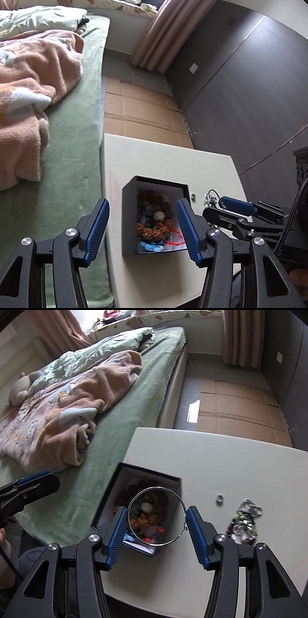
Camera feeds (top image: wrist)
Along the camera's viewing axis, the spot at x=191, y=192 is 35.0 centimeters out.
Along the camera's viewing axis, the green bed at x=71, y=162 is 25.0 centimeters out.
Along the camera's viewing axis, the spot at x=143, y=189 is 26.7 centimeters out.
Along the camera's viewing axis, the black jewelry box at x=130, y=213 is 21.5 centimeters out.
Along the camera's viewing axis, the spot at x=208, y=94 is 111.4 centimeters out.
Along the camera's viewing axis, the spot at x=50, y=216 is 18.6 centimeters out.
